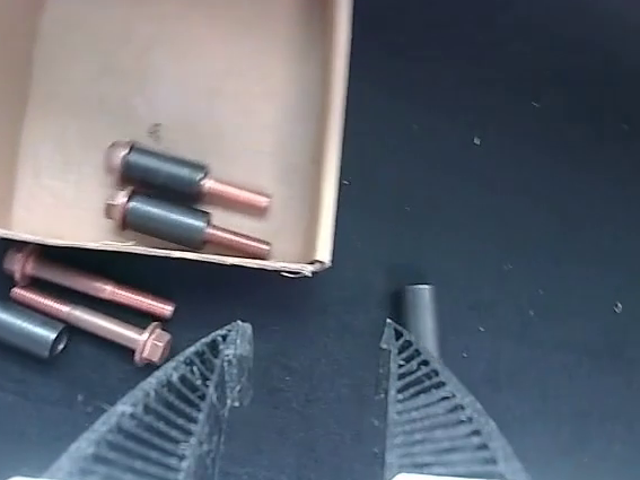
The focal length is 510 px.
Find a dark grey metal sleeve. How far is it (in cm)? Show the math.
Position in the image: (3, 321)
Edge pixels: (14, 346), (29, 310)
Span in the image = √((29 - 14)² + (346 - 310)²) = 39 px
Physical span ≈ 1.8 cm
Depth = focal length · physical span / span in the image = 510 · 1.8 / 39 = 23.5 cm
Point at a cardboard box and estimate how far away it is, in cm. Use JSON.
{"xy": [227, 81], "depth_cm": 25.6}
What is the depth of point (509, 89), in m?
0.260
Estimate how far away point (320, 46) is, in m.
0.254
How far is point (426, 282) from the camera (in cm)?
24.9
